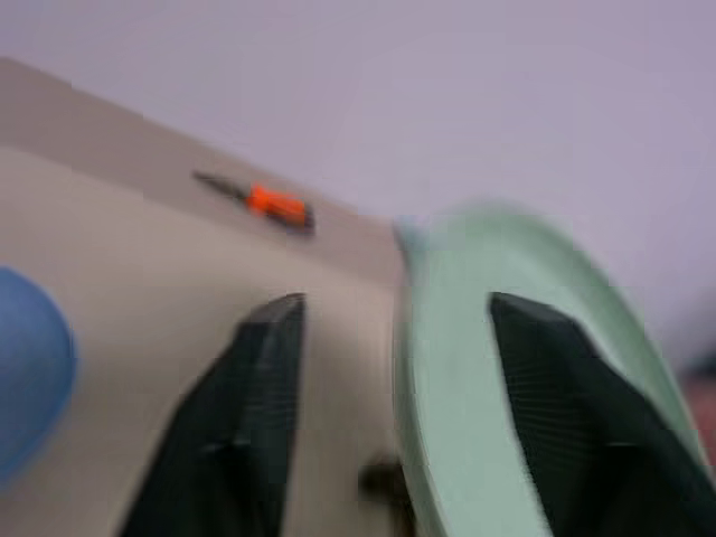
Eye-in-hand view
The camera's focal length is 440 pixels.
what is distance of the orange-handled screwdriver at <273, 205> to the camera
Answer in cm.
around 54.4 centimetres
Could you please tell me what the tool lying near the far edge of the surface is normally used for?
Turning screws
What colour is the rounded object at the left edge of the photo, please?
The rounded object at the left edge is blue.
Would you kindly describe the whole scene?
A blurry, tilted view shows a beige surface against a pale lilac background, with two dark gripper fingers reaching in from the bottom. A small screwdriver with an orange handle lies near the far edge, and a rounded blue object is partly visible on the left. A large pale green rounded object fills much of the right side, with a small dark object beside it near the bottom.
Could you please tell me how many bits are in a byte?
Eight bits
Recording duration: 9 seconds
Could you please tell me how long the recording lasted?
9 seconds
